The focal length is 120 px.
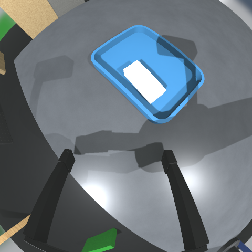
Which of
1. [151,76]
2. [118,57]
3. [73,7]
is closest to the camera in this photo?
[151,76]

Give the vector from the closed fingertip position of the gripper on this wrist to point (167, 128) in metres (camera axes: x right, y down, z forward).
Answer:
(0.064, -0.033, 0.011)

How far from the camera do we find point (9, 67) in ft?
3.793

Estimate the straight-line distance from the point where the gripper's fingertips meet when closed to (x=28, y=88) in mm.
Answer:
206

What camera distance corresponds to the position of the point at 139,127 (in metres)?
0.148

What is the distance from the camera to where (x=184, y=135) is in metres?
0.145

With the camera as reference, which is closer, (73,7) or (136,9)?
(136,9)

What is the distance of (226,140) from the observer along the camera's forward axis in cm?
14.1

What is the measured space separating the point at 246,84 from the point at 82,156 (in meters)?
0.342

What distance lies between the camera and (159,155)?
0.475ft

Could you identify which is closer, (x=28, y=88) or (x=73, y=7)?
(x=28, y=88)

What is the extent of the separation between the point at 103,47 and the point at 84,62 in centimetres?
3.9

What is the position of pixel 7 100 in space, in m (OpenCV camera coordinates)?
(-1.790, -0.386, 1.102)

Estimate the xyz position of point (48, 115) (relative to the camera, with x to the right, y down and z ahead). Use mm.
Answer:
(-121, -17, 154)

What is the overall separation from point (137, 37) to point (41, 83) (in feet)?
0.594

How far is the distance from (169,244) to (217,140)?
211 mm

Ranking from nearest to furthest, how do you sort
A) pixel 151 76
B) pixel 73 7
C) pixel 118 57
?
1. pixel 151 76
2. pixel 118 57
3. pixel 73 7

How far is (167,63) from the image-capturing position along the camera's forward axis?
0.491 feet

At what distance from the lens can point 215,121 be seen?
0.473 ft

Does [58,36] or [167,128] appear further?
[58,36]

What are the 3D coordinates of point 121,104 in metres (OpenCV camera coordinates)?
(-0.006, -0.028, 0.151)

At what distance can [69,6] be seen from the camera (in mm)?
717

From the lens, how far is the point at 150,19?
161mm

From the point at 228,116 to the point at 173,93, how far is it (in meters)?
0.111

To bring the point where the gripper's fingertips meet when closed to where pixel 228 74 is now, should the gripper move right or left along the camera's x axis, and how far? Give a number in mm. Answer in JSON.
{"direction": "right", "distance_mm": 207}
